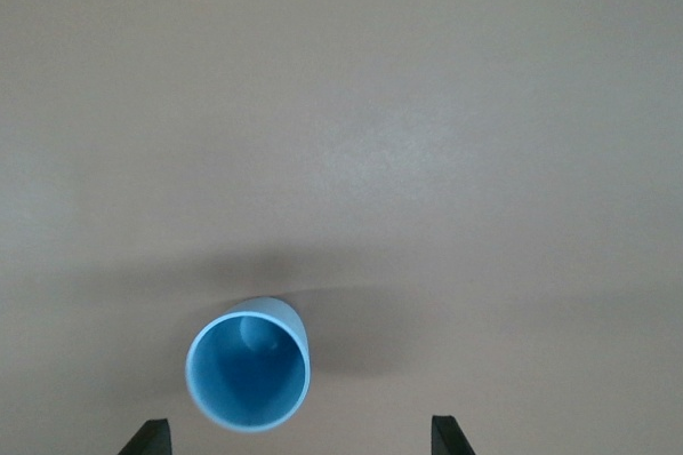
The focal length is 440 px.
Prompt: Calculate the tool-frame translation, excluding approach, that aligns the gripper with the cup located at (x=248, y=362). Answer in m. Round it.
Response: left 0.05, down 0.04

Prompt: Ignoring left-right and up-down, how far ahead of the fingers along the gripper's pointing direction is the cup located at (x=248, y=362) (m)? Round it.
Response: 0.20

